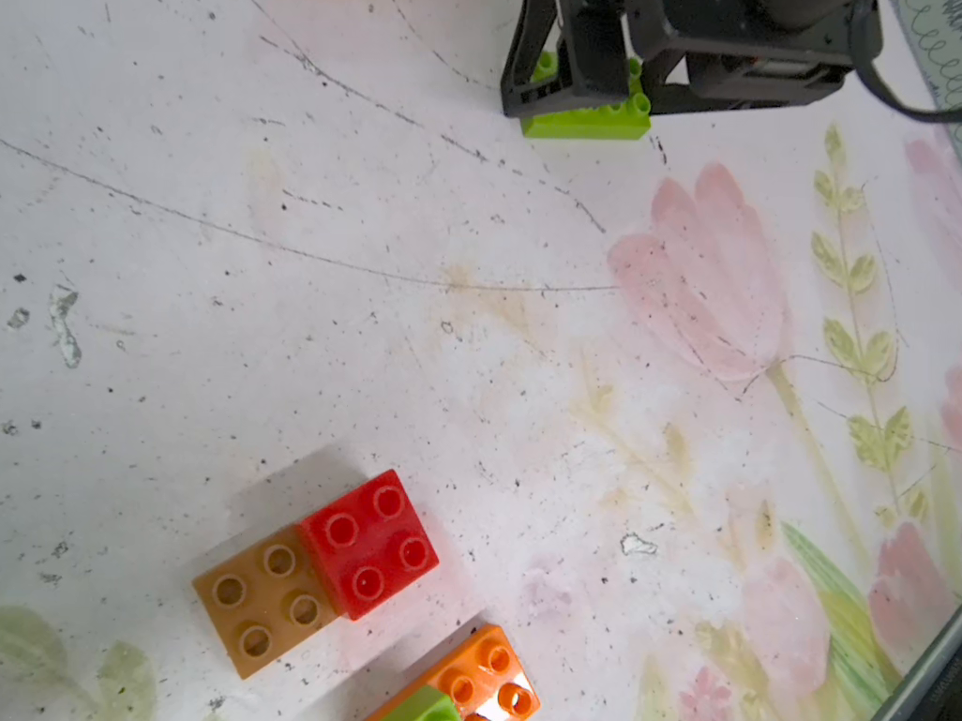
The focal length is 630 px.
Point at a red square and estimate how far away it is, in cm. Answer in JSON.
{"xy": [370, 548], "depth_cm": 18.9}
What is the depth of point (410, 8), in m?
0.254
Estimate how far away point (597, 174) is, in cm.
28.3
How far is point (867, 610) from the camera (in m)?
0.316
